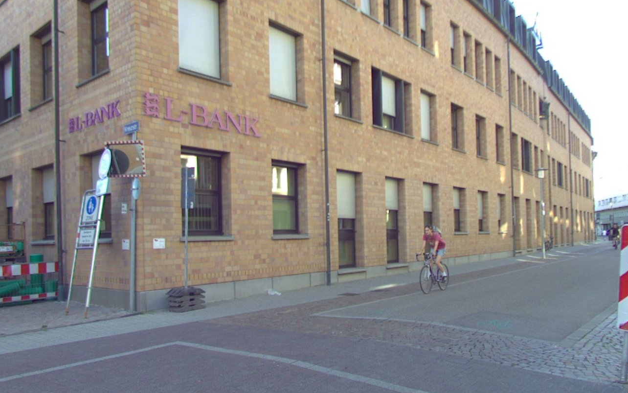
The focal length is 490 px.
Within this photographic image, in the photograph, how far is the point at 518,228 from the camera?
30.9 m

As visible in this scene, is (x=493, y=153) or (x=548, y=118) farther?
(x=548, y=118)

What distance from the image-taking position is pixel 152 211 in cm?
1012

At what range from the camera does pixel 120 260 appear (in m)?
10.2

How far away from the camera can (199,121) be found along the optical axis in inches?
446

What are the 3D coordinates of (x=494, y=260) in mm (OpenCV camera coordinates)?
(9335, 3276, 26111)

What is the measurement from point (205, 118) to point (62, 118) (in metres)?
3.97

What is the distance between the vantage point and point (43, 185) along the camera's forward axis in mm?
13462

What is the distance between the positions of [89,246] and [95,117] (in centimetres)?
315

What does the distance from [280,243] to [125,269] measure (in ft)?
14.6

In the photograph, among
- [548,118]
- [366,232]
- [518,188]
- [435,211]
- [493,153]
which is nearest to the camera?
[366,232]

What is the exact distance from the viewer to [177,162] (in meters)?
10.7

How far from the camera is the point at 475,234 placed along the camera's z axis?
79.7 ft

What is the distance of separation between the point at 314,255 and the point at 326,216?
1.24 m

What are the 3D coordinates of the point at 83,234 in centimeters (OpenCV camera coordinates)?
(-473, 75, 966)

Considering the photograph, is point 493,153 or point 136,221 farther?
point 493,153

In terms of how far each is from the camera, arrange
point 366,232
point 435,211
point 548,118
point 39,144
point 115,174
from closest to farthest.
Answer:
point 115,174 → point 39,144 → point 366,232 → point 435,211 → point 548,118

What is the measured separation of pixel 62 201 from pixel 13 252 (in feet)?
5.68

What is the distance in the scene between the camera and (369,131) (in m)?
17.2

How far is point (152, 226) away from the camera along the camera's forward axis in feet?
33.1

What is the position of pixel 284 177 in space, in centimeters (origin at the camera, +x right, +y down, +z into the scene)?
(-87, -54, 1448)

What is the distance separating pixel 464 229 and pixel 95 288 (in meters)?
17.8

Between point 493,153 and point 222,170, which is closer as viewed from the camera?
point 222,170
